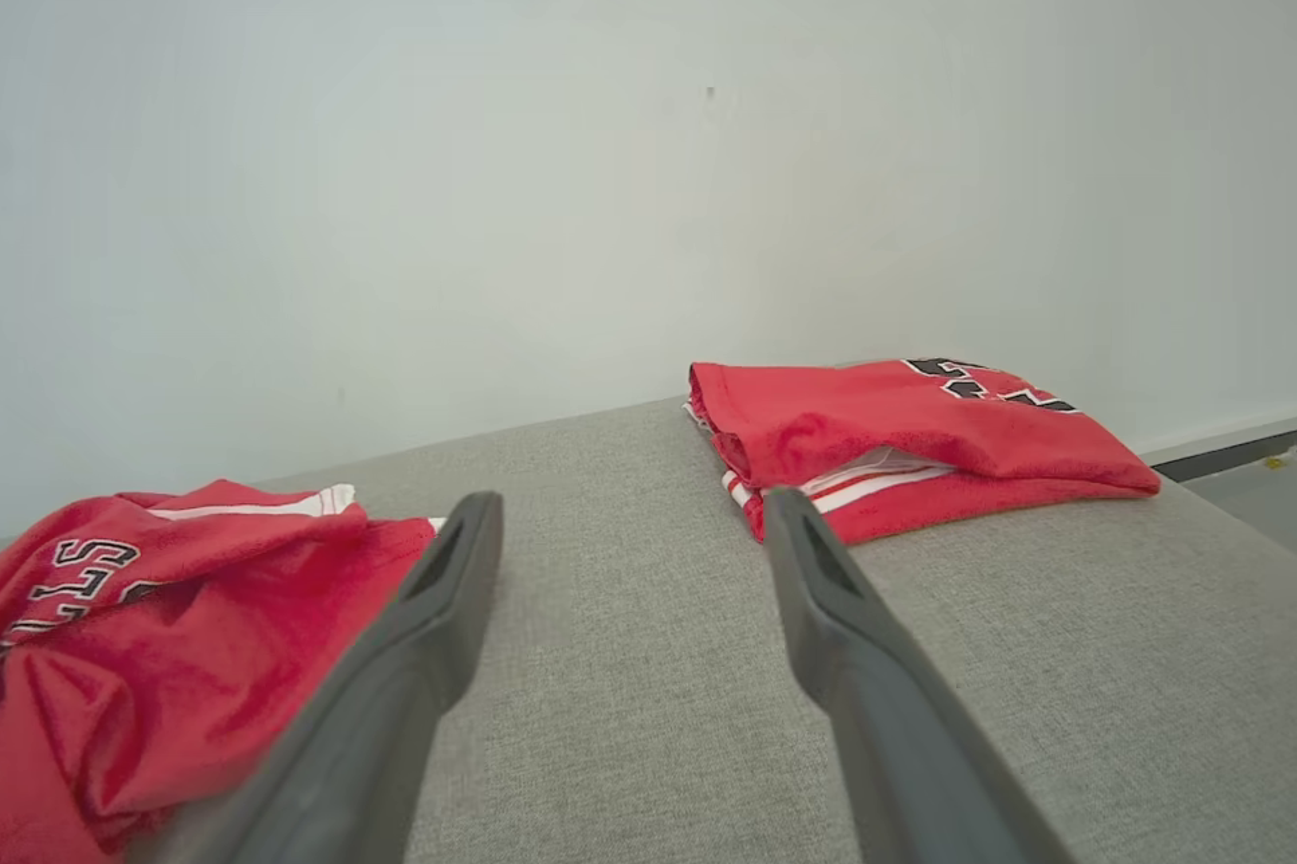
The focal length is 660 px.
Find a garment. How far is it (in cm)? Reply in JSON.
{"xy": [920, 443], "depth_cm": 30.8}
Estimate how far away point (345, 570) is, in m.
0.263
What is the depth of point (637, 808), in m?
0.203
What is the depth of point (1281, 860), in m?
0.169
